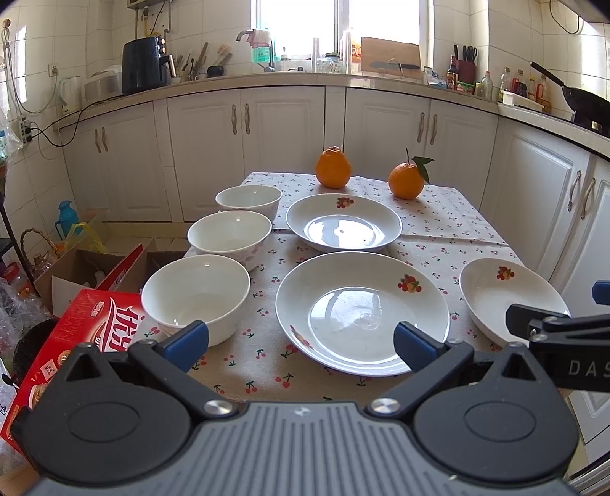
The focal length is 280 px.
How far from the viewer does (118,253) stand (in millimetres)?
1400

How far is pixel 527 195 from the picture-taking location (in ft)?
2.855

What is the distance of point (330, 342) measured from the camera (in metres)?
0.271

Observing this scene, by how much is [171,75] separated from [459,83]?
1.571m

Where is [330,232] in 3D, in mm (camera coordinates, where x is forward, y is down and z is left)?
(455, -38, -46)

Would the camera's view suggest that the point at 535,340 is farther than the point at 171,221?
No

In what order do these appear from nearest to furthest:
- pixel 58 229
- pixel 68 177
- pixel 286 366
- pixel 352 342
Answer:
pixel 286 366 → pixel 352 342 → pixel 58 229 → pixel 68 177

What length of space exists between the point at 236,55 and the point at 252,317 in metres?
1.697

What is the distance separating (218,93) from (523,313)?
1329mm

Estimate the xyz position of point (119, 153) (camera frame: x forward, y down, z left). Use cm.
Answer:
(125.4, -56.7, 100.3)

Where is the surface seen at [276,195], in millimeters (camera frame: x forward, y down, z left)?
(475, -105, 44)

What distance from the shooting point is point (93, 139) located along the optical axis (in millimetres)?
1198

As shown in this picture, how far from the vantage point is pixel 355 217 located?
0.496 meters

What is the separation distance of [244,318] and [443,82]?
1728 millimetres

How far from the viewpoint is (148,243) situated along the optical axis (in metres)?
0.813

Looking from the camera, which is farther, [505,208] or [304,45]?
[304,45]

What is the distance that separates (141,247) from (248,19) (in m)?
1.466

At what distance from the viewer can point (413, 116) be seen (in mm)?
1082

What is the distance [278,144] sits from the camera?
3.994 feet

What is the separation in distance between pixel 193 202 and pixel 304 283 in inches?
50.14

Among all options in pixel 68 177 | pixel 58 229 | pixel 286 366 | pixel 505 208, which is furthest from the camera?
pixel 68 177

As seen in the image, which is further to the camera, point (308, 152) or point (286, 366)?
point (308, 152)

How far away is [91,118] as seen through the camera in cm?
112.3
